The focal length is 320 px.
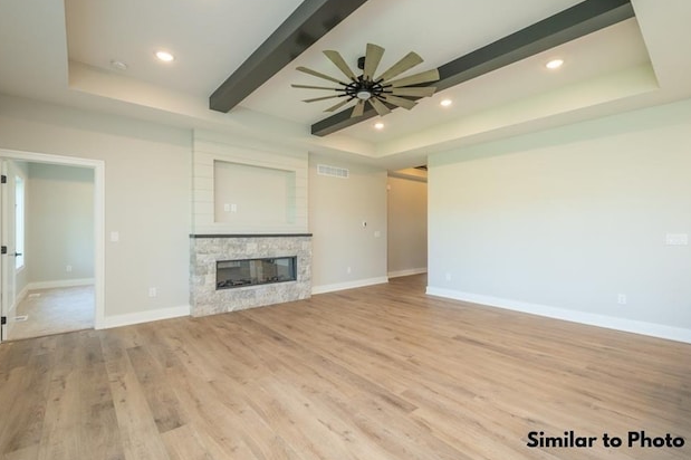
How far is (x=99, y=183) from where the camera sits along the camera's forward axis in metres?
4.10

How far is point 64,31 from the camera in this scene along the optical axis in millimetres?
2422

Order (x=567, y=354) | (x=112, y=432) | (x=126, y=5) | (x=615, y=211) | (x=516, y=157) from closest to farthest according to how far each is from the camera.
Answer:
(x=112, y=432), (x=126, y=5), (x=567, y=354), (x=615, y=211), (x=516, y=157)

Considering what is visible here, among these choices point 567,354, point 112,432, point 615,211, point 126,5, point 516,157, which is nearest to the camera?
point 112,432

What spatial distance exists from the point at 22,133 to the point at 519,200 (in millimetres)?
6567

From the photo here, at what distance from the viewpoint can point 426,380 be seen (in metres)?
2.68

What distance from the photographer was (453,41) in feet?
9.71

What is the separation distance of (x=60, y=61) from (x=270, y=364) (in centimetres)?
332

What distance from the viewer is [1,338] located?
3.59m

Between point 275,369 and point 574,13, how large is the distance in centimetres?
383

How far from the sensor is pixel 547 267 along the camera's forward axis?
15.3 feet

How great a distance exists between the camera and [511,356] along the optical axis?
3168 millimetres

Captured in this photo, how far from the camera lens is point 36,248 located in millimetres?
6517

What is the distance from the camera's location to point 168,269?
461 centimetres

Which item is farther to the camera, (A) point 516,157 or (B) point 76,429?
(A) point 516,157

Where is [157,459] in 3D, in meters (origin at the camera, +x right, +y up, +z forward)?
(-1.02, -1.25, 1.76)

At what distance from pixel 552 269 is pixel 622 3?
3.39 m

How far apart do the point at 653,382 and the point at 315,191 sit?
17.1 ft

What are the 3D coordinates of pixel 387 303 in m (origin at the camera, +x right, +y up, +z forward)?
(0.73, -1.25, 5.48)

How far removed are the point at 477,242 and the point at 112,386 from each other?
5.20 m

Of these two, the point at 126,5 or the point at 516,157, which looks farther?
the point at 516,157

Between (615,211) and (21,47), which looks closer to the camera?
(21,47)

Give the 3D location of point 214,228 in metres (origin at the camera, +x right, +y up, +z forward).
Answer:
(-2.00, 0.02, 4.92)
